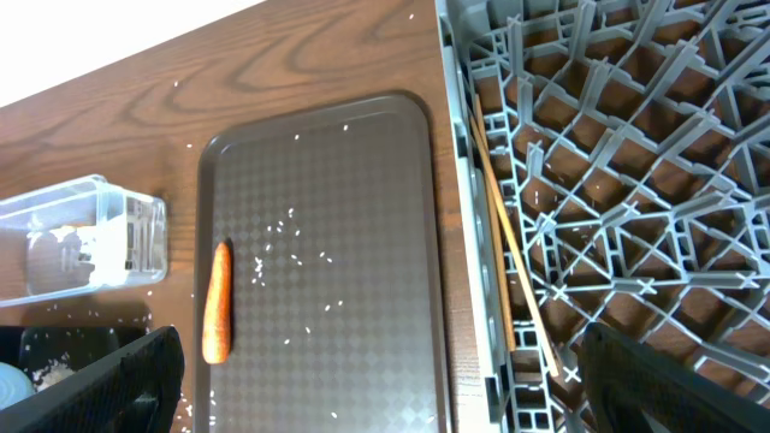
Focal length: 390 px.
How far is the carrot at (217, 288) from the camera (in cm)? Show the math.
Real size ≈ 13.4 cm
Endpoints: (216, 363), (218, 246)
Size in pixels = sqrt((218 - 216)^2 + (363 - 246)^2) = 117 px
Distance from the camera = focal length * real size / size in pixels = 390 * 13.4 / 117 = 44.7 cm
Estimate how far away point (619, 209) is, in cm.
32.6
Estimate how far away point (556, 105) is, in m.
0.369
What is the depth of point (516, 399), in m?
0.342
